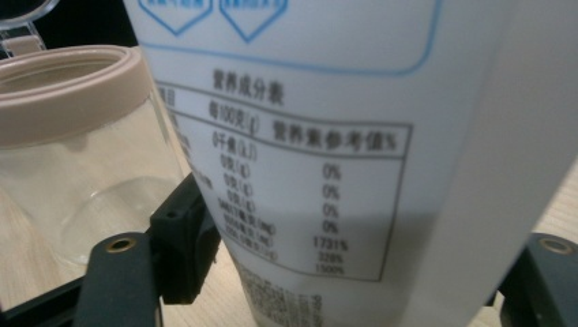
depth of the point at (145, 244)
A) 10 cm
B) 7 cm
B)
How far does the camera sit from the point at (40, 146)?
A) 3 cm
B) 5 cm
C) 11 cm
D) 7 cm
C)
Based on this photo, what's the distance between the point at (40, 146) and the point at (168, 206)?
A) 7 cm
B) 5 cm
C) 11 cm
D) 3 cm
A)
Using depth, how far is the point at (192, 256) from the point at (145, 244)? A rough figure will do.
1 cm
